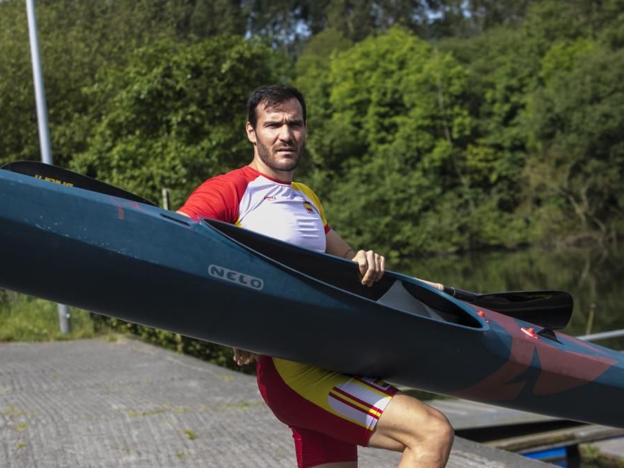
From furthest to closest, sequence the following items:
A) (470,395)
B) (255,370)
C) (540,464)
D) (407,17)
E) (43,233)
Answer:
(407,17) > (255,370) > (540,464) > (470,395) > (43,233)

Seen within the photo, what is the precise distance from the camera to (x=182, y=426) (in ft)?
20.7

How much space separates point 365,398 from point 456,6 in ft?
245

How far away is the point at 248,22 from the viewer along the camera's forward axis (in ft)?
247

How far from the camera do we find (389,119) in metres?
52.7

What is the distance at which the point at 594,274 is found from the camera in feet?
112

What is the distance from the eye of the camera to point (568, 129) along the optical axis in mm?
45539

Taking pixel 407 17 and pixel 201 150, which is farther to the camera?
pixel 407 17

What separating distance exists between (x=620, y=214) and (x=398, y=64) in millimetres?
17706

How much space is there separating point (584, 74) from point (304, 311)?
45548 mm

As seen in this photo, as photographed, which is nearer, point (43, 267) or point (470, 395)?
point (43, 267)

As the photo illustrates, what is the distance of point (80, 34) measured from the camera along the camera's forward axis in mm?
24746

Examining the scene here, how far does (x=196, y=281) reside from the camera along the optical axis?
9.63 feet

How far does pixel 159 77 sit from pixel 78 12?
13.5 meters

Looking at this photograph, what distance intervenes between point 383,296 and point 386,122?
164ft

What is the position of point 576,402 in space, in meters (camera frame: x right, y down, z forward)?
(1.14, 0.73, 3.69)

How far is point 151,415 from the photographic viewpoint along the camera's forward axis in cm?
667

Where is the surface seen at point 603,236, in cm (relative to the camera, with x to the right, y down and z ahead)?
(1539, 11, 4517)

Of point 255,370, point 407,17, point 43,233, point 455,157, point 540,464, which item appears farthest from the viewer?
point 407,17

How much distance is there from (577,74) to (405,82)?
1149cm

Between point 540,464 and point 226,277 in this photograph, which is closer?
point 226,277

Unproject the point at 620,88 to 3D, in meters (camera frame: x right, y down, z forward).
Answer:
(16.07, -7.56, 44.48)

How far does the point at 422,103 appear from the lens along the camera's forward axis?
51.9 meters
